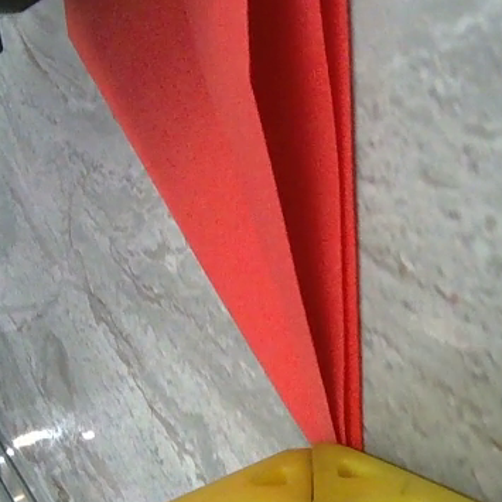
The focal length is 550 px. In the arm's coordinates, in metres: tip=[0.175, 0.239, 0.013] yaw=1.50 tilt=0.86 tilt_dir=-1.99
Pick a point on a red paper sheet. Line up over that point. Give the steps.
Red paper sheet: pixel (277, 139)
Spot straight below the gripper: (328, 467)
Offset right in the picture ≈ -0.009 m
Offset up in the picture ≈ 0.057 m
Picture right, in the arm's axes = (cos(yaw), sin(yaw)) = (cos(1.50), sin(1.50)) = (0.071, 0.997)
Picture up, in the arm's axes = (-sin(yaw), cos(yaw)) = (-0.997, 0.071)
Move = offset right * picture right + offset up * picture up = -0.009 * (0.071, 0.997) + 0.057 * (-0.997, 0.071) = (-0.057, -0.005) m
New position = tip + move = (0.175, 0.239) + (-0.057, -0.005) = (0.118, 0.234) m
Length of the move = sqrt((-0.057)^2 + (-0.005)^2) = 0.057 m
Lined up to begin with (within 0.02 m)? 0.057 >= 0.02, so no
